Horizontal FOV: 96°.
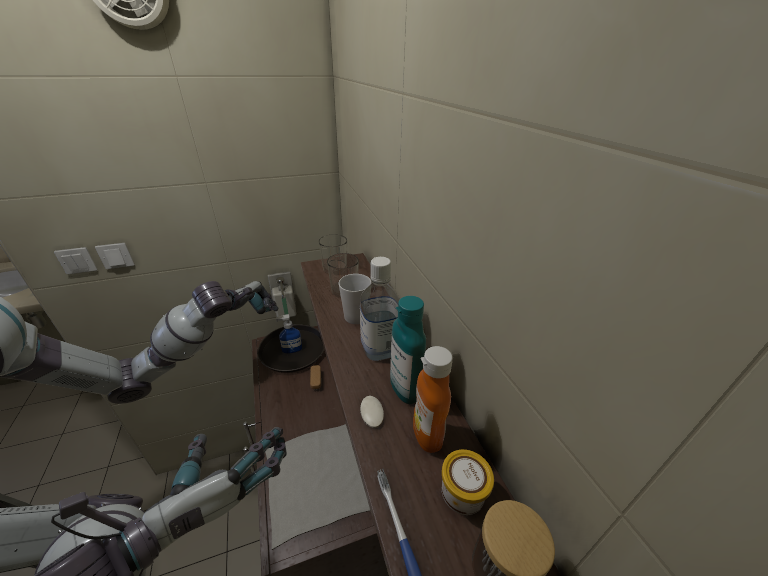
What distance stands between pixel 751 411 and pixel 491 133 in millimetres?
342

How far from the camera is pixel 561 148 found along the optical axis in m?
0.321

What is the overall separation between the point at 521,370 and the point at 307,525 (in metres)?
0.730

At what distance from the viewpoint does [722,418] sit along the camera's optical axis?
0.769 ft

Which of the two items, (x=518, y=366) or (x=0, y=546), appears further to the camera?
(x=0, y=546)

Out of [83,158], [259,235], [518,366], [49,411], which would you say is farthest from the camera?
[49,411]

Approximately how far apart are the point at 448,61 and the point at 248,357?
4.766ft

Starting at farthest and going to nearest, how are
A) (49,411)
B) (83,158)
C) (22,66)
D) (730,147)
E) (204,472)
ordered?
(49,411), (204,472), (83,158), (22,66), (730,147)

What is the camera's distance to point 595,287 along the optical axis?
31.2 cm

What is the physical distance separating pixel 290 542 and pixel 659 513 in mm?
815

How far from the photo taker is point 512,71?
363mm

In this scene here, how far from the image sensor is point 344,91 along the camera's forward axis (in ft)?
3.284

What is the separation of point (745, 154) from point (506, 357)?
1.034 feet

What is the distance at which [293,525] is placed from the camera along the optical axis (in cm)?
85.0

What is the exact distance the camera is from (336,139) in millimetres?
1198

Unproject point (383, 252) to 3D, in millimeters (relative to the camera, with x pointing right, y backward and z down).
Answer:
(-1, -909, -93)

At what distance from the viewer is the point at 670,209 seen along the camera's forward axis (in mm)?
243

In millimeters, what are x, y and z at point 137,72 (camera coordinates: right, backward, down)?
(-670, -939, -586)

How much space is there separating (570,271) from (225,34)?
1.114 metres

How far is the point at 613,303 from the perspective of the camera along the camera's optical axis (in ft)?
0.975

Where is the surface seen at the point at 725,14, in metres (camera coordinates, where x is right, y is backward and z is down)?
(0.196, -0.198, -0.157)

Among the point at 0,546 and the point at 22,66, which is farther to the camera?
the point at 22,66

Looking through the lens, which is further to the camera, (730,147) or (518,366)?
(518,366)
